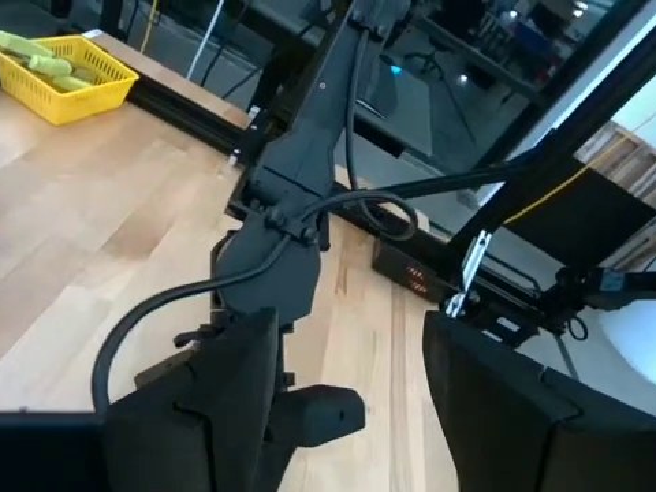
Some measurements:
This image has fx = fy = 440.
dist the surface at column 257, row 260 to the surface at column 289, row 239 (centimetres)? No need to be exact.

Around 2cm.

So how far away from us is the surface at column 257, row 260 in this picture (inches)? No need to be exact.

I'd say 10in.

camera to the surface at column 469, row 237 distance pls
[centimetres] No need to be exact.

Close to 77cm.

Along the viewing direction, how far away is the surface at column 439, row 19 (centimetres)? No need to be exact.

The depth is 344cm.

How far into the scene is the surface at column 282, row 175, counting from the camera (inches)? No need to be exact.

Roughly 12in.

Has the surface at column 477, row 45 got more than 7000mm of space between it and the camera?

no

